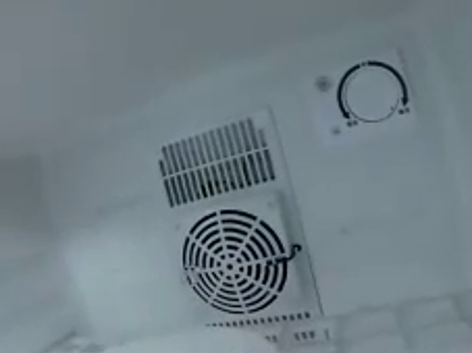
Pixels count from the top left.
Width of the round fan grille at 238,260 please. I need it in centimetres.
I'd say 8.1 centimetres.
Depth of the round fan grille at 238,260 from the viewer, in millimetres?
221 millimetres.
